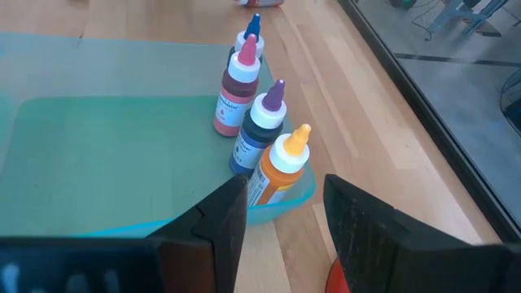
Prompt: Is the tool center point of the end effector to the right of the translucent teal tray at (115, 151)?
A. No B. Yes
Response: B.

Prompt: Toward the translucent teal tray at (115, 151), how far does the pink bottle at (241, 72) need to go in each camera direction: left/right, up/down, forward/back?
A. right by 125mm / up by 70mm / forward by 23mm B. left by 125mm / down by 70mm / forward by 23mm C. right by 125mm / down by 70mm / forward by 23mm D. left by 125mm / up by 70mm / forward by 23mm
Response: B.

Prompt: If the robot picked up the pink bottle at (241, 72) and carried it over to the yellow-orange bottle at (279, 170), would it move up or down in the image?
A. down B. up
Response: A.

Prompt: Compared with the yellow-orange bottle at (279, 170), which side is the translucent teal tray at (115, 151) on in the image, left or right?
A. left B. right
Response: A.

